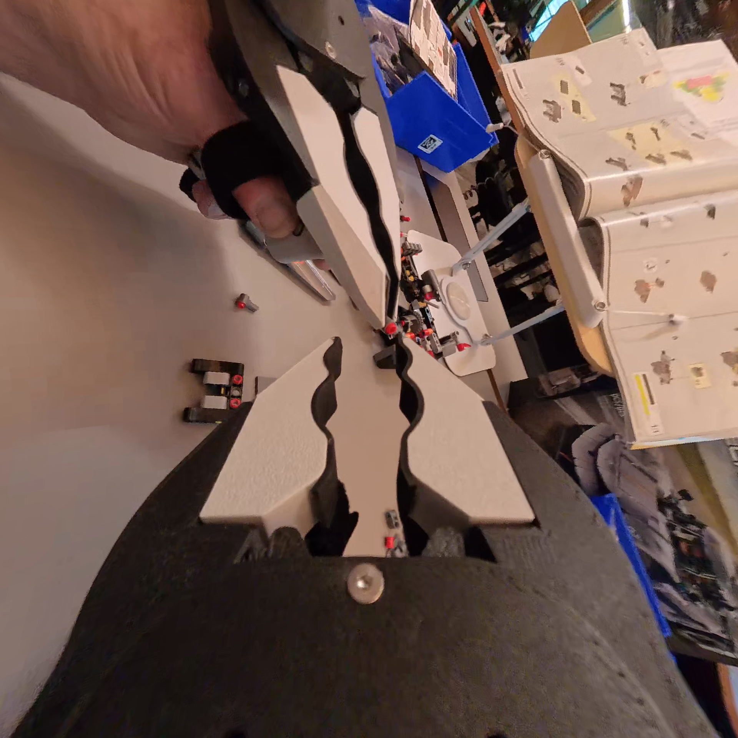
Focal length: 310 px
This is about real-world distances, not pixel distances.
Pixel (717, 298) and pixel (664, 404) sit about 13.1 centimeters from each other.
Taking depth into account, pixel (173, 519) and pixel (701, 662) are 217.1 centimeters apart.
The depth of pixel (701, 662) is 125.8 centimeters.
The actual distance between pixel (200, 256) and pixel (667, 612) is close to 70.5 centimeters.
